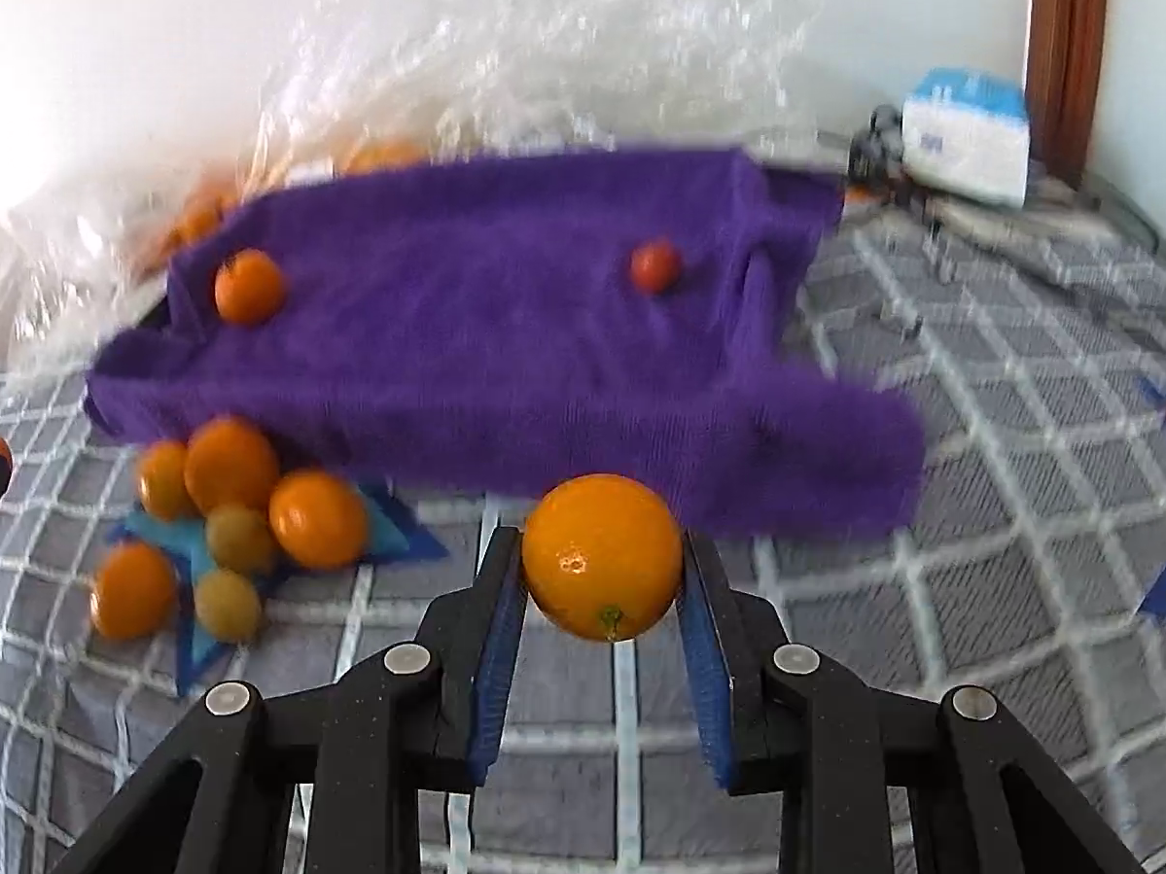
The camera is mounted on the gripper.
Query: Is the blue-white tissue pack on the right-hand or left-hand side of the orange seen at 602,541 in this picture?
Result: Right
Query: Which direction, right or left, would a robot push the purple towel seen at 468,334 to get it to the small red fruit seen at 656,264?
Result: Right
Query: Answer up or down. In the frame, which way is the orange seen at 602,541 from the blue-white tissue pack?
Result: Down
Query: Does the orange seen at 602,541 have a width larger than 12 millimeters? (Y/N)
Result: Y
